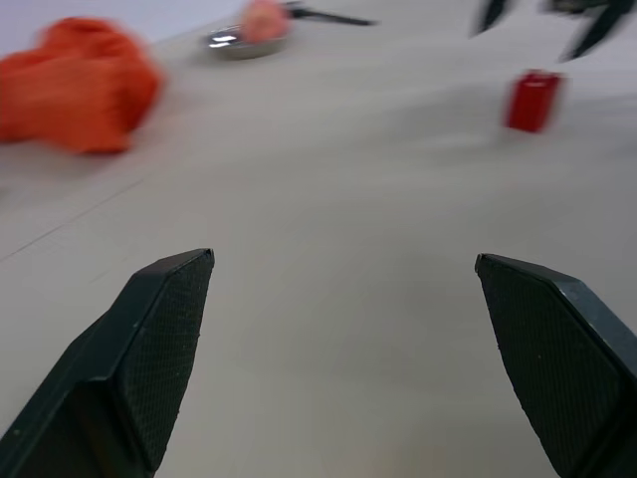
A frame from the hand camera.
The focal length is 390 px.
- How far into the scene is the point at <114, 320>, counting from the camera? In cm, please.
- about 6.4 cm
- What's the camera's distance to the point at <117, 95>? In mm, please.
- about 380 mm
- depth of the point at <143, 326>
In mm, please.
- about 63 mm
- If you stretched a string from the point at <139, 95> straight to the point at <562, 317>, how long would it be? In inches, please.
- about 17.1 in
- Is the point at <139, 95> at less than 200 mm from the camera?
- no
